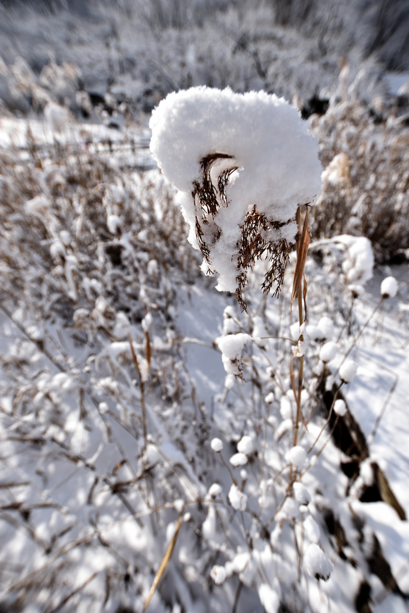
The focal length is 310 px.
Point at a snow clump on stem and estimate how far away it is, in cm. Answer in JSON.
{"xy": [238, 176], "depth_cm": 29.2}
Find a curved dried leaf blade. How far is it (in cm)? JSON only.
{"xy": [301, 258], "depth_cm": 31.5}
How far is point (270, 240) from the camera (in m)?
0.31
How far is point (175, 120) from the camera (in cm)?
27.1
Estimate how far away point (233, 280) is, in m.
0.32
